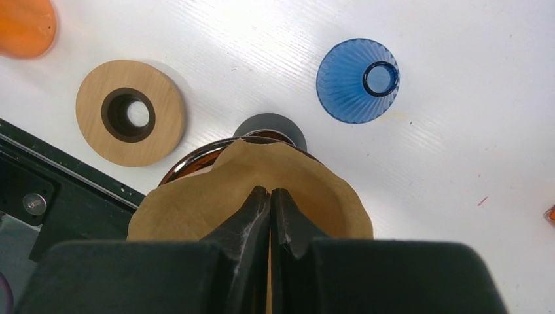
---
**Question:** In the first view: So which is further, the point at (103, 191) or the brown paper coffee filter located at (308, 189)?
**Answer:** point at (103, 191)

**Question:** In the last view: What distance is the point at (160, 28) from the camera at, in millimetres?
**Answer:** 317

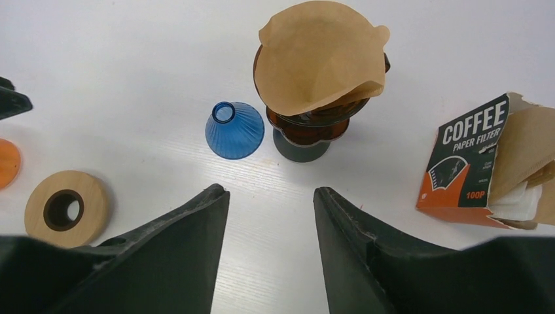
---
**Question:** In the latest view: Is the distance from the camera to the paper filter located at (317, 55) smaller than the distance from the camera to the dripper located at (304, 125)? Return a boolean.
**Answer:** False

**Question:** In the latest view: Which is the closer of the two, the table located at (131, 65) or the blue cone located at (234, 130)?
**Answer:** blue cone

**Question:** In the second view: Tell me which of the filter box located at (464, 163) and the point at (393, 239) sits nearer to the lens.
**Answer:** point at (393, 239)

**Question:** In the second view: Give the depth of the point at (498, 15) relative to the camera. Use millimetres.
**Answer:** 469

